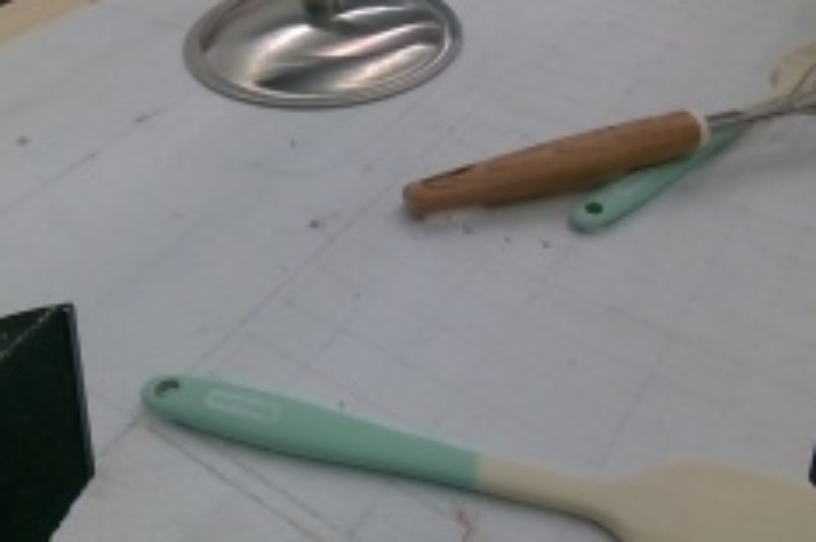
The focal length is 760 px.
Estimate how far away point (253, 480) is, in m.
0.219
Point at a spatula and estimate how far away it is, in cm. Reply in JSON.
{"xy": [744, 536], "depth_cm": 20.2}
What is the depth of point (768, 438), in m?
0.224
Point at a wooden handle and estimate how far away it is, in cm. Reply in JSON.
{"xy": [558, 166], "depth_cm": 29.5}
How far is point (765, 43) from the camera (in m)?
0.392
